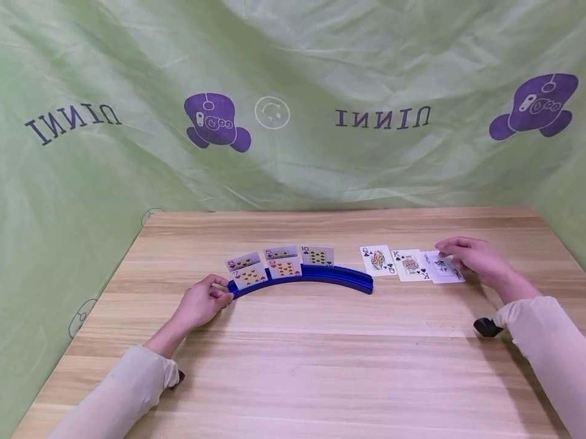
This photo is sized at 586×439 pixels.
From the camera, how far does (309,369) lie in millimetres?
476

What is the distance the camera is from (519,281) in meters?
0.438

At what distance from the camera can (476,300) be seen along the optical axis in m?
0.536

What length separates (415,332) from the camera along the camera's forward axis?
1.657ft

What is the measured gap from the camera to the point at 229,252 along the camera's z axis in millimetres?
688

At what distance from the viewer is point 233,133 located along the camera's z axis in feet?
1.927

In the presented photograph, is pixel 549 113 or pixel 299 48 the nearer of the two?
pixel 299 48

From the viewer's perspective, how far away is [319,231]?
27.88 inches

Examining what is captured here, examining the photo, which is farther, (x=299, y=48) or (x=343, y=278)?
(x=343, y=278)

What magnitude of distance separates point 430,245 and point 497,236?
5.76 inches

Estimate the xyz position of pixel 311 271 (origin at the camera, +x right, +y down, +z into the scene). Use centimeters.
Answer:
(3.9, 11.8, 58.5)

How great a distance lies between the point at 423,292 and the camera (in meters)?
0.563

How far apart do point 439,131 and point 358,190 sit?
8.56 inches

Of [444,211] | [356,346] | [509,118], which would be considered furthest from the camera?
[444,211]

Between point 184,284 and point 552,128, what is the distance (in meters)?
0.834

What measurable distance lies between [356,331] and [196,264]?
389mm

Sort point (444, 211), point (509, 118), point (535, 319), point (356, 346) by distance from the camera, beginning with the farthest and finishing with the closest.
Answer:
point (444, 211), point (509, 118), point (356, 346), point (535, 319)

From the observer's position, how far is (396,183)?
26.58 inches

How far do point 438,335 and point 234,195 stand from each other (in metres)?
0.560

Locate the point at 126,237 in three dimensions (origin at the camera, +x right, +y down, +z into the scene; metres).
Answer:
(-0.419, 0.049, 0.722)

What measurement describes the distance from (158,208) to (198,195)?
5.58 inches

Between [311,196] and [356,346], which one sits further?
[311,196]

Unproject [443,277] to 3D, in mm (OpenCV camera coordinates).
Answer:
(307, 131, 575)
